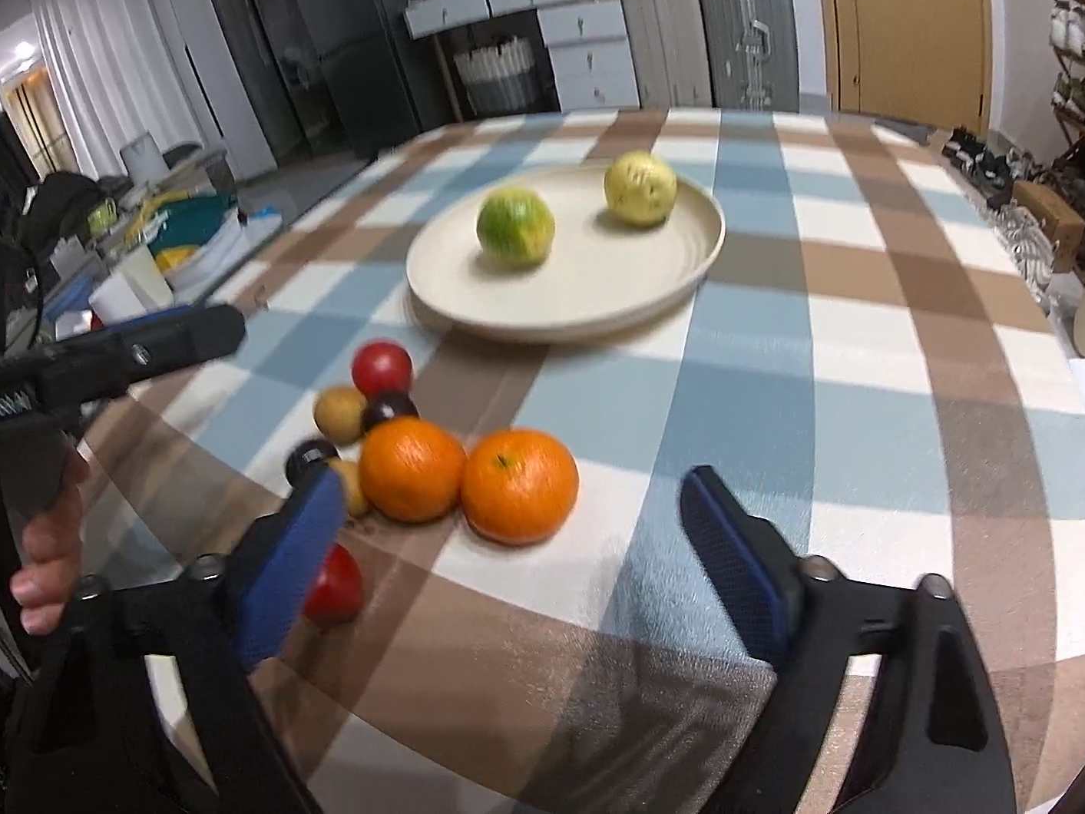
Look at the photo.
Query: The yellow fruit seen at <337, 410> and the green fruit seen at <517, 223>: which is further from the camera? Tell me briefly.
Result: Farther: the green fruit
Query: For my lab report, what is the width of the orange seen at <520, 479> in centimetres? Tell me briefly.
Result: Something like 3.9cm.
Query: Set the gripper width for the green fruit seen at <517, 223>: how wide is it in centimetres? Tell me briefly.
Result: It measures about 4.7cm.
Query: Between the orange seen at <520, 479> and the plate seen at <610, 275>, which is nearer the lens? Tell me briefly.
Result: It looks like the orange is nearer.
